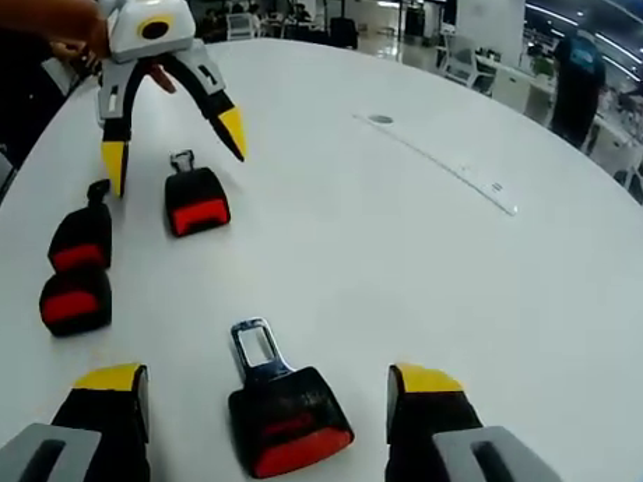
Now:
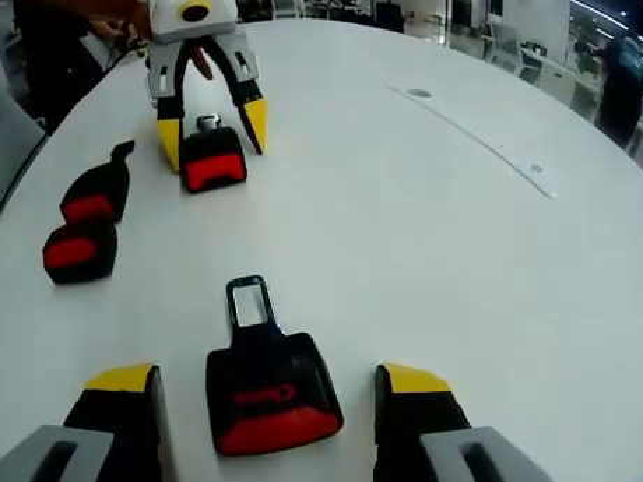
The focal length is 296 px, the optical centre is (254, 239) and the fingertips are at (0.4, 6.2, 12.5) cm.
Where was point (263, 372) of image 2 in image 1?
[281, 405]
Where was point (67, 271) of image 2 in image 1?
[67, 324]
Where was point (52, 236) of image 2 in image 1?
[46, 289]
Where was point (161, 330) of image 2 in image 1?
[171, 375]
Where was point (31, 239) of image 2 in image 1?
[16, 284]
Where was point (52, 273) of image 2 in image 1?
[51, 326]
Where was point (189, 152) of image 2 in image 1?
[174, 199]
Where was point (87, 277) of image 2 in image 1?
[86, 328]
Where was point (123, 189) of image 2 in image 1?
[108, 234]
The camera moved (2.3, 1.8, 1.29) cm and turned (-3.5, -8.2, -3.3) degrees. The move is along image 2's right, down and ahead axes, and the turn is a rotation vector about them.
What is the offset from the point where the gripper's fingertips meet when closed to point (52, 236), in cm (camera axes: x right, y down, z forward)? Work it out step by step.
Same point in image 1: (46, 289)
Lens distortion: noticeable, but triangulation still works here
Without the rotation = (46, 289) rotated by (3.5, 8.2, 3.3) degrees = (103, 257)
Parallax in x = 103 - 52 = 51 px
Pixels from centre = 103 - 254 = -151 px
Depth = (focal length · move right - pixels from centre · move ahead) / parallax = (296 · 2.3 - (-151) · 1.29) / 51 = (680.8 - (-194.79)) / 51 = 875.59 / 51 = 17.2 cm
Right of the camera ≈ -14.1 cm
Down from the camera ≈ -0.1 cm
Offset = (right, down, depth) - fingertips = (-14.1, -0.1, 17.2) - (0.4, 6.2, 12.5) = (-14.5, -6.3, 4.7) cm
Is that point where the fingertips would close? no
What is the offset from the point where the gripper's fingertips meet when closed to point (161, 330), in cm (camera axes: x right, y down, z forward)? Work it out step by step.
Same point in image 1: (171, 375)
Lens distortion: noticeable, but triangulation still works here
Without the rotation = (171, 375) rotated by (3.5, 8.2, 3.3) degrees = (210, 346)
Parallax in x = 210 - 161 = 49 px
Pixels from centre = 210 - 254 = -44 px
Depth = (focal length · move right - pixels from centre · move ahead) / parallax = (296 · 2.3 - (-44) · 1.29) / 49 = (680.8 - (-56.76)) / 49 = 737.56 / 49 = 15.1 cm
Right of the camera ≈ -5.1 cm
Down from the camera ≈ 5.0 cm
Offset = (right, down, depth) - fingertips = (-5.1, 5.0, 15.1) - (0.4, 6.2, 12.5) = (-5.5, -1.2, 2.6) cm
Is that point where the fingertips would close? no
